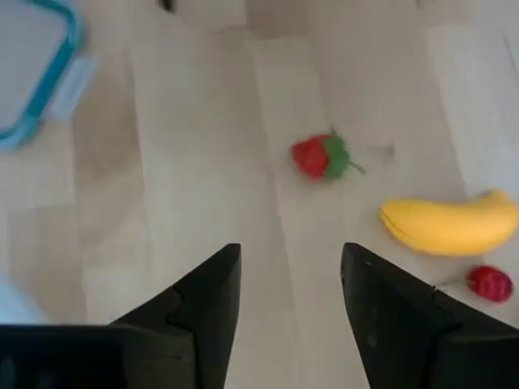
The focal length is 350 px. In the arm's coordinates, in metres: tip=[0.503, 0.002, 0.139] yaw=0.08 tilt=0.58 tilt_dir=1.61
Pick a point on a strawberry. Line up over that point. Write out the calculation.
Strawberry: pixel (319, 152)
Going straight down, the gripper lands at: (272, 270)
Error right in the image: about 0.030 m
Error up in the image: about 0.077 m
Image right, in the arm's axes = (cos(yaw), sin(yaw)) = (cos(0.08), sin(0.08)) = (0.997, 0.080)
Image up, in the arm's axes = (-sin(yaw), cos(yaw)) = (-0.080, 0.997)
Move = error right * image right + error up * image up = 0.030 * (0.997, 0.080) + 0.077 * (-0.080, 0.997) = (0.024, 0.079) m
New position = tip + move = (0.503, 0.002) + (0.024, 0.079) = (0.527, 0.081) m
Distance to move = sqrt(0.024^2 + 0.079^2) = 0.083 m
Lined up before moving (within 0.02 m)? 0.083 >= 0.02, so no
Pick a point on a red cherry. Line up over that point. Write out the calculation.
Red cherry: pixel (490, 282)
Going straight down, the gripper lands at: (272, 270)
Error right in the image: about 0.147 m
Error up in the image: about -0.009 m
Image right, in the arm's axes = (cos(yaw), sin(yaw)) = (cos(0.08), sin(0.08)) = (0.997, 0.080)
Image up, in the arm's axes = (-sin(yaw), cos(yaw)) = (-0.080, 0.997)
Move = error right * image right + error up * image up = 0.147 * (0.997, 0.080) + (-0.009) * (-0.080, 0.997) = (0.147, 0.003) m
New position = tip + move = (0.503, 0.002) + (0.147, 0.003) = (0.650, 0.005) m
Distance to move = sqrt(0.147^2 + 0.003^2) = 0.147 m
Lined up before moving (within 0.02 m)? 0.147 >= 0.02, so no
